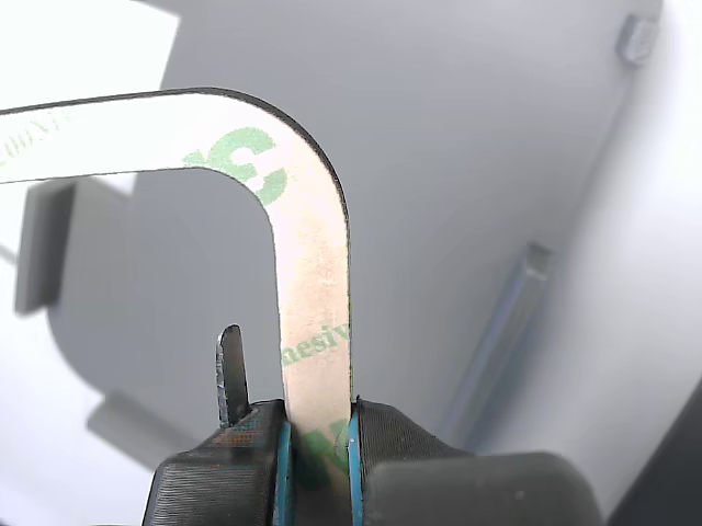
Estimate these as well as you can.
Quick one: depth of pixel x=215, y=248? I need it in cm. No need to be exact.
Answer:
About 27 cm from the camera.
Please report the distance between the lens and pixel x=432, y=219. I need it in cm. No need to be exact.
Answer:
24 cm from the camera.
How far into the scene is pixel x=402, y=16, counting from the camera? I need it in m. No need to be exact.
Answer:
0.22 m.
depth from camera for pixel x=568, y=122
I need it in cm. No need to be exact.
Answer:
Its depth is about 22 cm.
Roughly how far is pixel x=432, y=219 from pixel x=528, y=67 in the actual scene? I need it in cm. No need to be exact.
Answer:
Around 6 cm.
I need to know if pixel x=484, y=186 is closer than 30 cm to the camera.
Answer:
yes
